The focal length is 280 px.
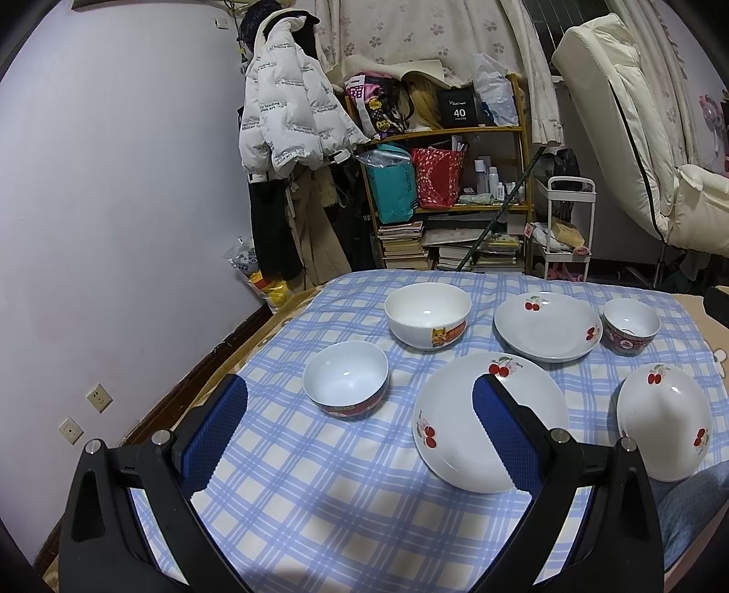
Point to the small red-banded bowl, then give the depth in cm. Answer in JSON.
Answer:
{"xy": [345, 379], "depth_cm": 38.2}

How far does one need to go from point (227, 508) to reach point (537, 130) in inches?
48.18

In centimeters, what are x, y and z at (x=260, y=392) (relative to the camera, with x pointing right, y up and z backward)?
(-15.9, -15.1, -40.8)

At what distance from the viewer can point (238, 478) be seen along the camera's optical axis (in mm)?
270

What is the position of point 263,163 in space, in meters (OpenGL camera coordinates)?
(-0.344, 0.469, -0.868)

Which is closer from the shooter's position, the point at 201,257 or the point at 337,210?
the point at 201,257

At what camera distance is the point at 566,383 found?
287mm

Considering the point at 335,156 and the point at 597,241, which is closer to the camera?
the point at 335,156

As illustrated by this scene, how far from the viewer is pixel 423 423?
0.955ft

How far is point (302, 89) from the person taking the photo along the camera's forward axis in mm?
793

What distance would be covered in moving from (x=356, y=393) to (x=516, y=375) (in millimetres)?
215

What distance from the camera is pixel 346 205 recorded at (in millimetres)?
1257

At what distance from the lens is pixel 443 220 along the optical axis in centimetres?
114.2

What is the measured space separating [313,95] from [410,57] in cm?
56.8

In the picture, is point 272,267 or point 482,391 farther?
point 272,267

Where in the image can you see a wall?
[114, 228]

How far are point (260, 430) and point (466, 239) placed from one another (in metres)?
1.055

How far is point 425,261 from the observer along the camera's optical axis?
1.210 metres

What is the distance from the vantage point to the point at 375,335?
0.465 m
